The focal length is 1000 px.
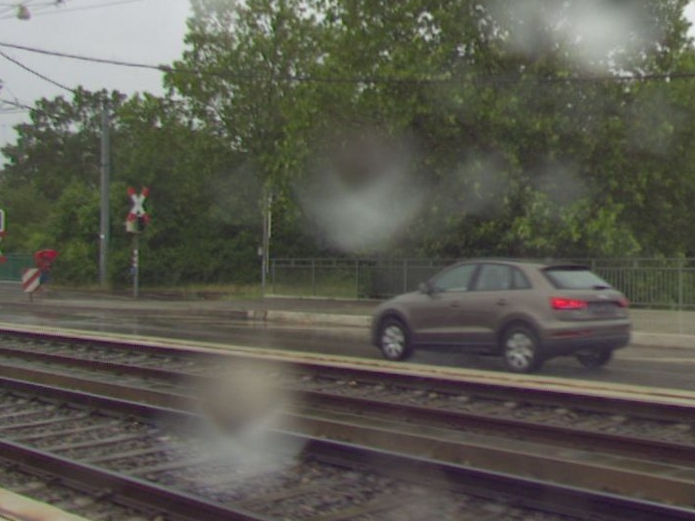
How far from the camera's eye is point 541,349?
13.1 metres

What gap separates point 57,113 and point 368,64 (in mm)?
56978

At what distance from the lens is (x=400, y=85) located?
85.6 feet

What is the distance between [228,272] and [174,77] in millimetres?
8951

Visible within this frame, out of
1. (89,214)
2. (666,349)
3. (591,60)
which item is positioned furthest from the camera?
(89,214)

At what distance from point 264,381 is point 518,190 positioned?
16048mm

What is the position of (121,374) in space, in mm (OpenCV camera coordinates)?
(-2679, 1340, 12891)

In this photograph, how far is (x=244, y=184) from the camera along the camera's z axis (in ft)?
177

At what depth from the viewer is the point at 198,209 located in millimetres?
53583

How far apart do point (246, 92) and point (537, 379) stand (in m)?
37.9

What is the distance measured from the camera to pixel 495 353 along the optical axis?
45.4ft

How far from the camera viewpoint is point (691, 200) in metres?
28.1

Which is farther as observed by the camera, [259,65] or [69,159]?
[69,159]

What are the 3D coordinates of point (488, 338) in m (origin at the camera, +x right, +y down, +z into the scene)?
(1.97, 1.05, 13.75)

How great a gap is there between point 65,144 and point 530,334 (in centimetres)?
7369

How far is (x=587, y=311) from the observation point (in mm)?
12372

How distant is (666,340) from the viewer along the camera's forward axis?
1221 centimetres

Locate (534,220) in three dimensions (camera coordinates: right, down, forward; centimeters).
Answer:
(465, -97, 2437)

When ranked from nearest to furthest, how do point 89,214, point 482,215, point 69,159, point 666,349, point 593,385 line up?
point 593,385
point 666,349
point 482,215
point 89,214
point 69,159

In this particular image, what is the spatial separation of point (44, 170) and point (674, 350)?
3033 inches

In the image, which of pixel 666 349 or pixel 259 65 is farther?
pixel 259 65

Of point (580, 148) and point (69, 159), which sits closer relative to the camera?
point (580, 148)

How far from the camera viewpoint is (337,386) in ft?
37.4
